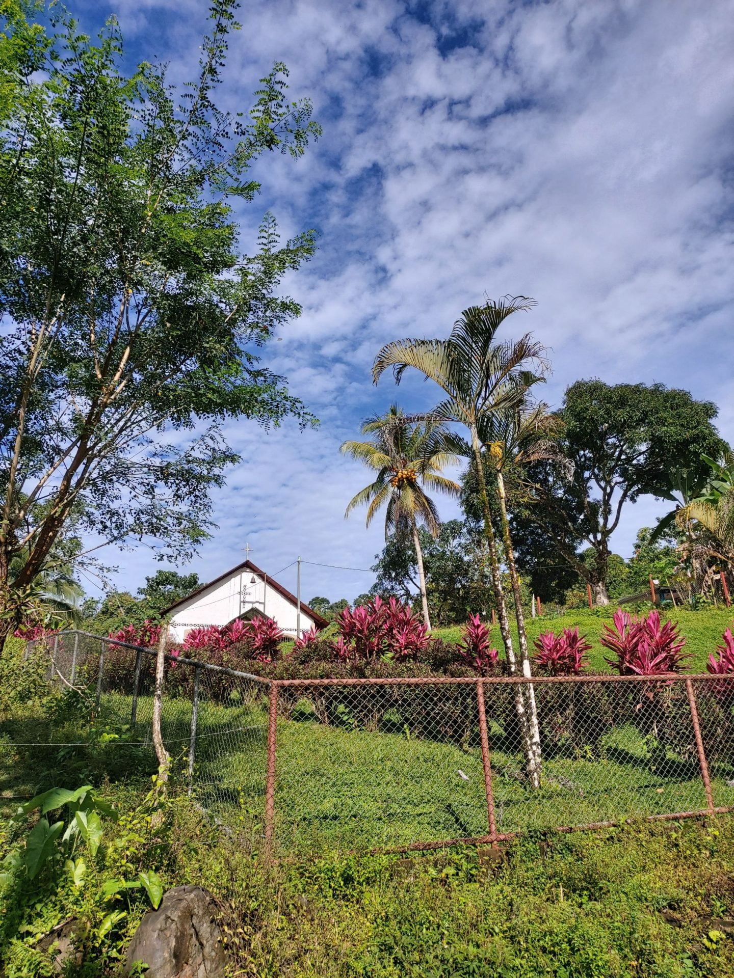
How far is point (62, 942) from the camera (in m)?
3.023
